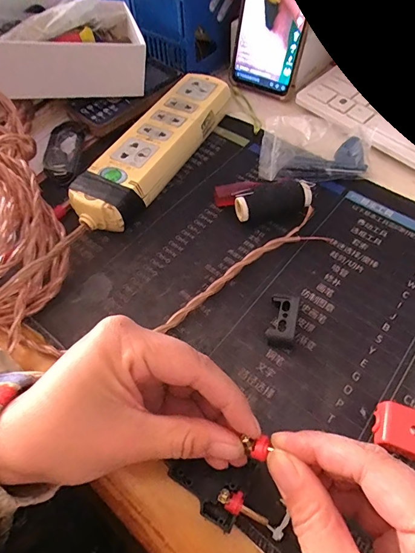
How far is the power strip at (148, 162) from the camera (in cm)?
35.9
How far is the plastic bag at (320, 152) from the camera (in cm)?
35.4
